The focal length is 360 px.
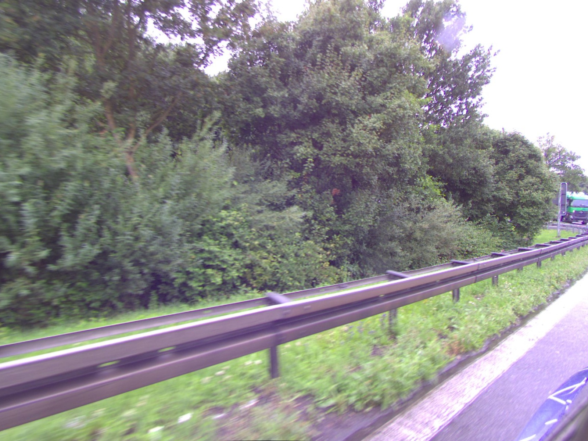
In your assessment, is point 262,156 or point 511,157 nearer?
point 262,156

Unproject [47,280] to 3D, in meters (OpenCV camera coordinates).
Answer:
(-4.48, 1.06, 6.34)

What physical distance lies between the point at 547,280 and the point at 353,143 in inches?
209

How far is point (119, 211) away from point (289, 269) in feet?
14.0

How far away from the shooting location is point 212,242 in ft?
24.5

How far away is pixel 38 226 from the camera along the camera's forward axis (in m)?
5.53

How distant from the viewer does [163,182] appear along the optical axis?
6581mm

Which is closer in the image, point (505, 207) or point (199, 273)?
point (199, 273)

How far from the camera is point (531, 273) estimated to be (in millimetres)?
8346

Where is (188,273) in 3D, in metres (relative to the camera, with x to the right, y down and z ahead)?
(-2.23, 1.09, 7.56)

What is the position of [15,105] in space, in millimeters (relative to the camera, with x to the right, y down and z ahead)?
(-4067, -1612, 5030)

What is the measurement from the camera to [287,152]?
10.6 meters

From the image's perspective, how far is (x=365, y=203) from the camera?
11.4 meters

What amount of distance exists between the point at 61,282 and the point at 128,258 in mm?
1558

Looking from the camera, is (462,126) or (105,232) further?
(462,126)

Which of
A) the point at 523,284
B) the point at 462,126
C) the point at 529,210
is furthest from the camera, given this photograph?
the point at 529,210

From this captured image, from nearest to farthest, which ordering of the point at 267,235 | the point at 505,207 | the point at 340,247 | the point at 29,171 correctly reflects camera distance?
the point at 29,171 < the point at 267,235 < the point at 340,247 < the point at 505,207

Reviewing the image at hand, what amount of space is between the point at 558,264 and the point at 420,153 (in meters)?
6.30

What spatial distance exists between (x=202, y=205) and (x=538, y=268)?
8.40 metres

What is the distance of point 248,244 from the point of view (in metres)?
8.80

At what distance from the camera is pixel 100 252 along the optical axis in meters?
6.71

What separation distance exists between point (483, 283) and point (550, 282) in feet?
4.83

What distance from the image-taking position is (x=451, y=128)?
635 inches
